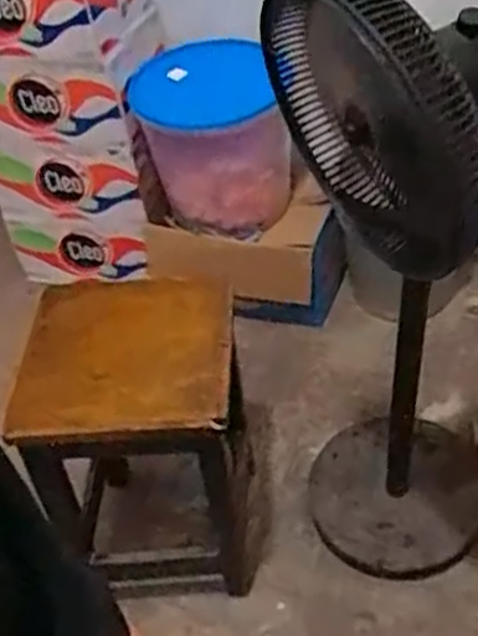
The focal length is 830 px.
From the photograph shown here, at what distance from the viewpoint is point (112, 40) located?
1.545m

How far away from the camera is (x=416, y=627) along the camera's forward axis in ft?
4.511

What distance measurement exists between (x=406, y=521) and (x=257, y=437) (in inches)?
13.16

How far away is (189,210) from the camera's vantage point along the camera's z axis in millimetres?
1773

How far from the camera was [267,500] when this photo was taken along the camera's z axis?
156.0 cm

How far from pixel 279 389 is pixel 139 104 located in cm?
65.3

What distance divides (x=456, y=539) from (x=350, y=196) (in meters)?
0.756

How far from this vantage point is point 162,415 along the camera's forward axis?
1146 millimetres

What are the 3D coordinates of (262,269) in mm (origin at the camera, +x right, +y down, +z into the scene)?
(50, -102, 1729)

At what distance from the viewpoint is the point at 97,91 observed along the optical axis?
5.199 feet

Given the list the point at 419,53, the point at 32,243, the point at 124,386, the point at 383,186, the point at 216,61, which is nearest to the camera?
the point at 419,53

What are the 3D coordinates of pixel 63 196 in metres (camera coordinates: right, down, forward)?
(-0.372, -0.261, 1.788)

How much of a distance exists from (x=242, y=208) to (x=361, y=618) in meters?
0.825

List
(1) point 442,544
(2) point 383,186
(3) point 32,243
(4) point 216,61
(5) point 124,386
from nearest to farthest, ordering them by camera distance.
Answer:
(2) point 383,186
(5) point 124,386
(1) point 442,544
(4) point 216,61
(3) point 32,243

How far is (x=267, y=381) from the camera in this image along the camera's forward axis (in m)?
1.776

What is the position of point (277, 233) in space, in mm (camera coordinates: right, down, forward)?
(80, -176, 1720)

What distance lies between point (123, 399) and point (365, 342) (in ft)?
2.430

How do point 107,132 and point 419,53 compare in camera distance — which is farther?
point 107,132

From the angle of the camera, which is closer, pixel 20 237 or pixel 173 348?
pixel 173 348

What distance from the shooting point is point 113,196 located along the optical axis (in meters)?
1.747

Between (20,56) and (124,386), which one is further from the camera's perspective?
(20,56)

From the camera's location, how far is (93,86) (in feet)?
5.189

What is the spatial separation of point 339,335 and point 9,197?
78.4 centimetres
